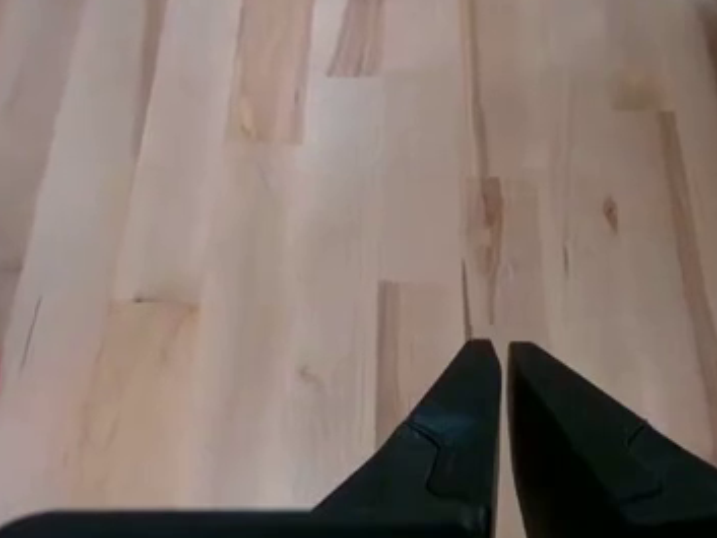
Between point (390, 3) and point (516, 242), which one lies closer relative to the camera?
point (516, 242)

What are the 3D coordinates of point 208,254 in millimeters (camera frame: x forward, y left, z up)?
(353, 75, 7)

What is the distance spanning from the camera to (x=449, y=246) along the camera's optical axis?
0.348m

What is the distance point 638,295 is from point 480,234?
90mm

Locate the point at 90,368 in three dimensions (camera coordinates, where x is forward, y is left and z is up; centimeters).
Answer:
(33.4, 12.5, -4.7)

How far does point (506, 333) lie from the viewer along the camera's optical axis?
0.328 meters

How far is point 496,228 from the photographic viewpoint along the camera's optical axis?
35.1 centimetres

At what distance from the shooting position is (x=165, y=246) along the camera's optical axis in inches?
14.01

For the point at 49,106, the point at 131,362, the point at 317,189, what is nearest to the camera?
the point at 131,362

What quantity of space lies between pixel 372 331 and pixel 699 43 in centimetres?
28.0

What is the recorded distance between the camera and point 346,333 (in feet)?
1.093

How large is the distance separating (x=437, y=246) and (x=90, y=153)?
19.5 cm

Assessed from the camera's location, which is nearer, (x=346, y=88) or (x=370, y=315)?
(x=370, y=315)

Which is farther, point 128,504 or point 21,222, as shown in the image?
point 21,222

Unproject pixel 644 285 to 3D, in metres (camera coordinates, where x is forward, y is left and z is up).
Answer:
(0.334, -0.153, -0.009)

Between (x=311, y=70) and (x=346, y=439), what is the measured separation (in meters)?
0.215

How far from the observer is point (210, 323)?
339mm

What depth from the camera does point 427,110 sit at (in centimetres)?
38.1

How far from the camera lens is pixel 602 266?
339 mm

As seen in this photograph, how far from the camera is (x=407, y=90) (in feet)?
1.272

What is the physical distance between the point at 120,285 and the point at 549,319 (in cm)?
21.7

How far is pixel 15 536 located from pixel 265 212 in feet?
1.077

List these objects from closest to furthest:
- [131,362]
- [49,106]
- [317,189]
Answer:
[131,362]
[317,189]
[49,106]
